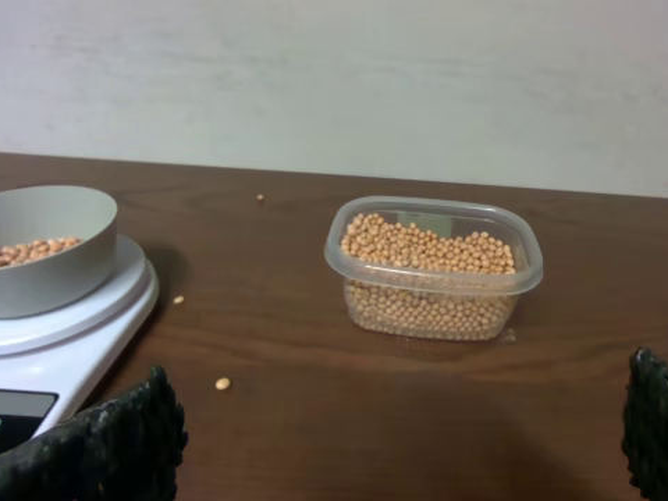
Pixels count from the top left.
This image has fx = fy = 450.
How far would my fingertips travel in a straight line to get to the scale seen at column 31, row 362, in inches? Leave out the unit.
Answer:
11.5
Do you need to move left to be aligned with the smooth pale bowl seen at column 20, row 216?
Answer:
Yes.
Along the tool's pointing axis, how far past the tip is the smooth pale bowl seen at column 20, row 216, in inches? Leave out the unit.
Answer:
9.6
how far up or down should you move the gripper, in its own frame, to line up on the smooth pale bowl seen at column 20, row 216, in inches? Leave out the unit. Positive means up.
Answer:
-1.9
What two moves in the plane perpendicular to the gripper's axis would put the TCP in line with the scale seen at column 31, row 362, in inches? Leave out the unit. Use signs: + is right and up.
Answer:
(-8.8, -4.3)
